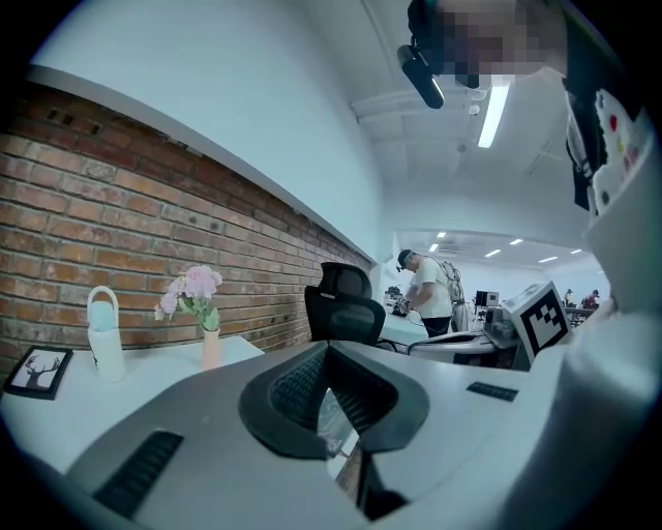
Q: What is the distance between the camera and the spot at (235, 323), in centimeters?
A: about 60.3 centimeters
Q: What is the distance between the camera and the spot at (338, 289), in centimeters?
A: about 71.7 centimeters
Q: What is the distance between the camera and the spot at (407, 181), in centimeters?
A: about 251.2 centimeters
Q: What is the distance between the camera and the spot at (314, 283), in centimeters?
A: about 116.2 centimeters
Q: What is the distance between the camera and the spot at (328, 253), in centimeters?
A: about 129.8 centimeters
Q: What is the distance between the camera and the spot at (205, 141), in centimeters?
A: about 32.2 centimeters
